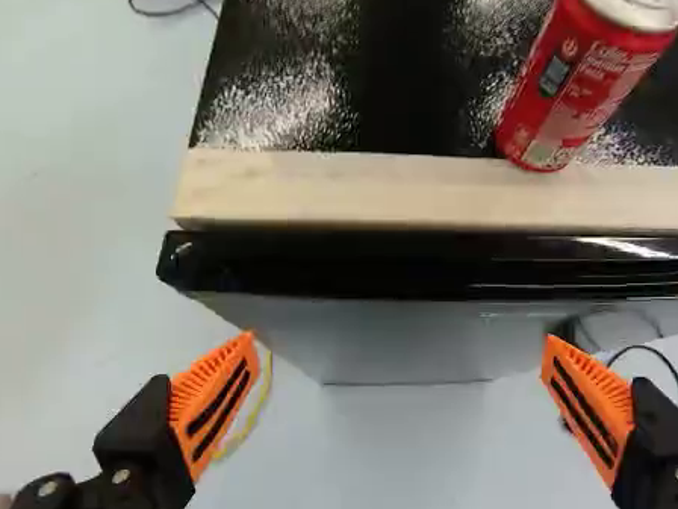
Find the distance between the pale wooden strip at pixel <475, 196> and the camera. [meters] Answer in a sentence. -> From the viewpoint of this photo, the pale wooden strip at pixel <475, 196> is 0.224m away.
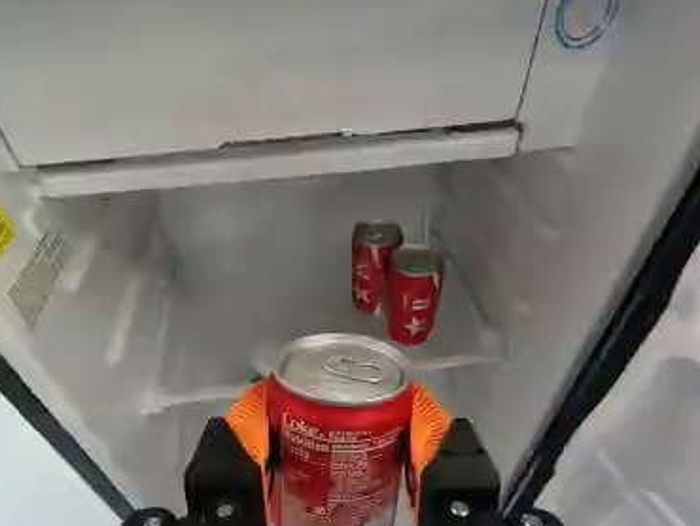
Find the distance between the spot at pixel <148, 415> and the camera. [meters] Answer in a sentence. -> From the viewpoint of this photo, the spot at pixel <148, 415> is 0.433m away.
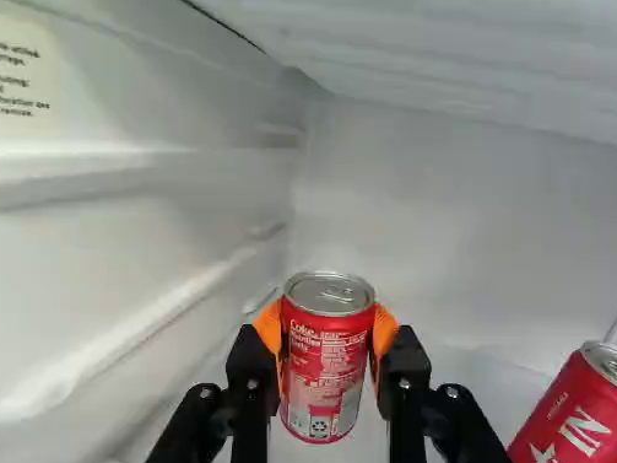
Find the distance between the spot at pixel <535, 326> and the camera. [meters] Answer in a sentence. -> From the viewpoint of this photo, the spot at pixel <535, 326> is 0.307m away.
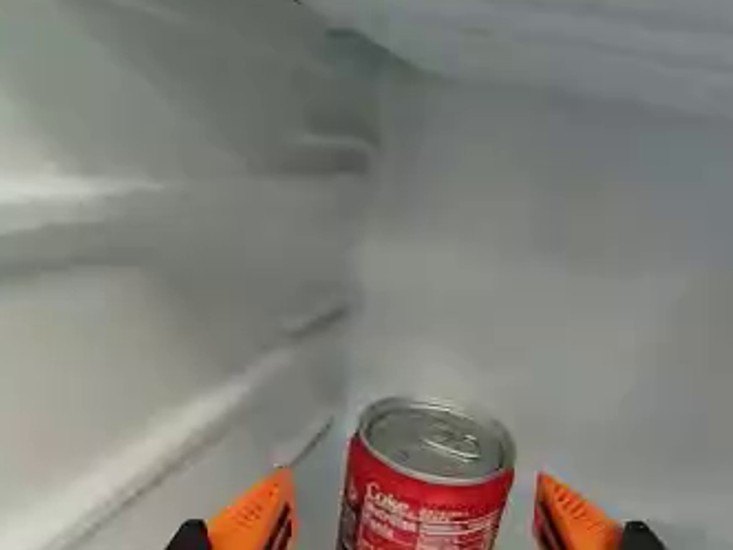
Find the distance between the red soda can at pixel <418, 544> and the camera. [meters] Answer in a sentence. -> From the viewpoint of this photo, the red soda can at pixel <418, 544> is 0.152m away.
